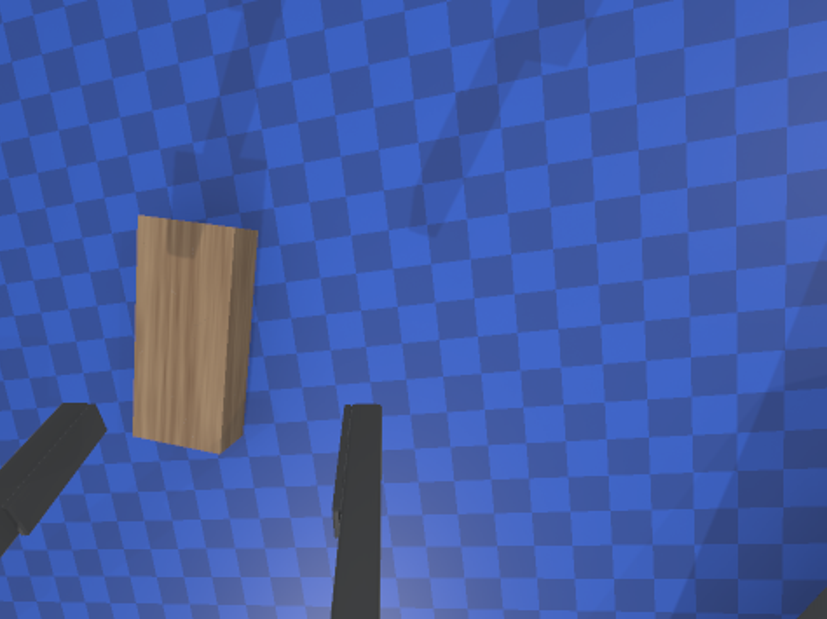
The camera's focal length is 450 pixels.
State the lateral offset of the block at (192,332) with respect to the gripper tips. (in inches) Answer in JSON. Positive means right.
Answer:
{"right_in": -1.0}
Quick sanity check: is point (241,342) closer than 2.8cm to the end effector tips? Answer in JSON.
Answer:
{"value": false}
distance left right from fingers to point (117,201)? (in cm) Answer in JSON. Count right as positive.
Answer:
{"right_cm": -6.4}
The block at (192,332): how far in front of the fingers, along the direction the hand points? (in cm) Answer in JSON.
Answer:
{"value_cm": 4.3}
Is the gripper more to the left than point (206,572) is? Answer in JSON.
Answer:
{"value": false}
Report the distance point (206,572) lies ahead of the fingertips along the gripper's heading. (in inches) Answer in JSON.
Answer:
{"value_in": 0.7}
